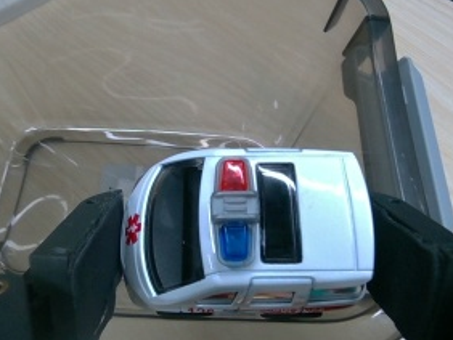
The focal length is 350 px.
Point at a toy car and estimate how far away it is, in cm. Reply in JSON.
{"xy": [248, 239], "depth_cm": 7.6}
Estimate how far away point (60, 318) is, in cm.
6.6
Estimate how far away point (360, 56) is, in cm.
14.6
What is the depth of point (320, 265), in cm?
7.5
